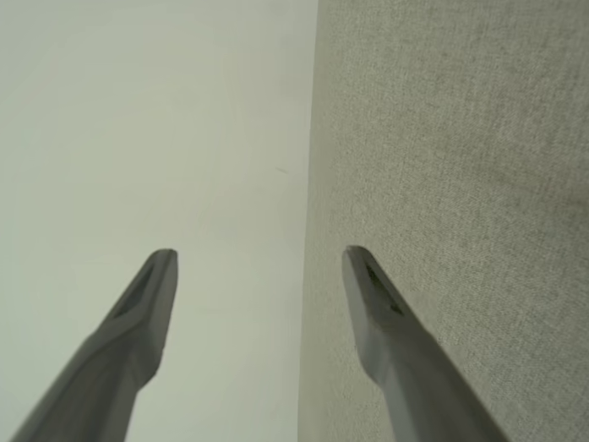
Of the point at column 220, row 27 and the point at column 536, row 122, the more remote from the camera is the point at column 220, row 27.
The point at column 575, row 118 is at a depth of 13 centimetres.
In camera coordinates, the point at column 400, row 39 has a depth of 23 centimetres.
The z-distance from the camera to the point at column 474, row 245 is 18 centimetres.
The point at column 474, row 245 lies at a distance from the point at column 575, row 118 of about 6 centimetres.
